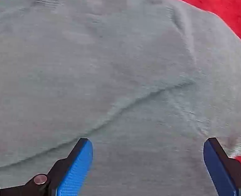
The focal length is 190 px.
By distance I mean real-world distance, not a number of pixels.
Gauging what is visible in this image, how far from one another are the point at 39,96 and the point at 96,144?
67 millimetres

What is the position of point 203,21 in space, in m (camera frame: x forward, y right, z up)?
(0.186, 0.090, 0.084)

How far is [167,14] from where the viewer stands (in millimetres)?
181

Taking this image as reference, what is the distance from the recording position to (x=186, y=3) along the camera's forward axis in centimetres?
19.5

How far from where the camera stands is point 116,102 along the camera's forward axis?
16.3cm

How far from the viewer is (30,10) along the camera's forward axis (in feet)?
0.636

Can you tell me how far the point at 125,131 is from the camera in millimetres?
158

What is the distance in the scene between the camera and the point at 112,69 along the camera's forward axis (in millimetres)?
170

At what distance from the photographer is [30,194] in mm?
69

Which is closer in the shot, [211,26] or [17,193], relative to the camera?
[17,193]

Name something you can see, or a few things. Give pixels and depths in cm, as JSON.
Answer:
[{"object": "small grey knitted sweater", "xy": [72, 77], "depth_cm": 16.9}]

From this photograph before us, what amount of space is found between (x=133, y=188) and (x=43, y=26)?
18.0 centimetres

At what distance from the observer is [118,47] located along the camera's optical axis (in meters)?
0.174

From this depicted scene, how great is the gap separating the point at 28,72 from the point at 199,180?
18.4 cm

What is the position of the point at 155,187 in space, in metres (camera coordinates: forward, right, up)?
(0.146, 0.027, -0.075)

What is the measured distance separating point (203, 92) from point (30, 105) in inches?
6.29

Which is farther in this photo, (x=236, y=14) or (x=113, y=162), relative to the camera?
(x=236, y=14)
